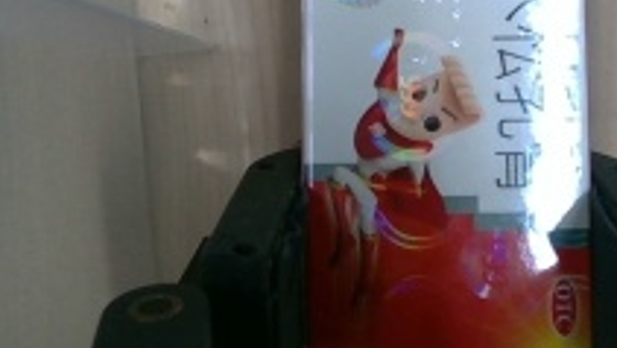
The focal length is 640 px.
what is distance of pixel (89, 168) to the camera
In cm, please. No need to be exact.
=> 14
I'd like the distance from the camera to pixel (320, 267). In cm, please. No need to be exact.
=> 9
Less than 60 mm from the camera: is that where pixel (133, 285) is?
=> No.
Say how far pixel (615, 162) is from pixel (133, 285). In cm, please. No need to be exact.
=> 10
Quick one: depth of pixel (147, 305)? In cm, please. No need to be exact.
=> 7
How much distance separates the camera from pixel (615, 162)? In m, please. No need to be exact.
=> 0.09
